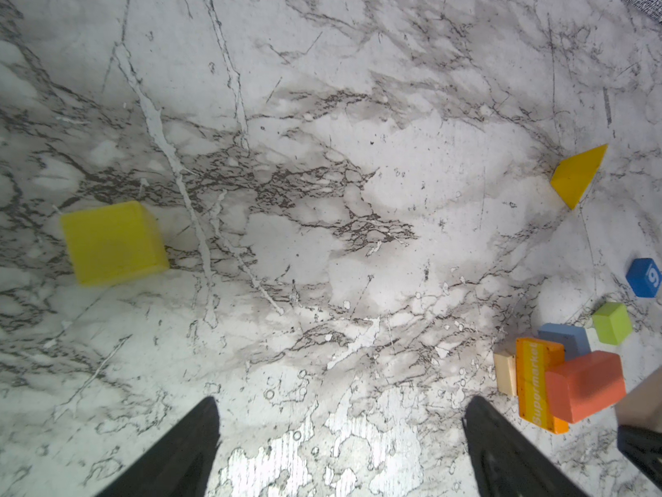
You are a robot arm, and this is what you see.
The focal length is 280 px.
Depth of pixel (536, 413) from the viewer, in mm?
around 198 mm
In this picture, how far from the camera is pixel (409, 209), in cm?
around 21.5 cm
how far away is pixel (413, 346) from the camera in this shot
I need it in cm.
around 20.5 cm
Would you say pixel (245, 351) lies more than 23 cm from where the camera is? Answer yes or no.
no
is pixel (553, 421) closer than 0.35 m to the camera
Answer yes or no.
yes
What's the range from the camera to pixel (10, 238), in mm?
around 139 mm
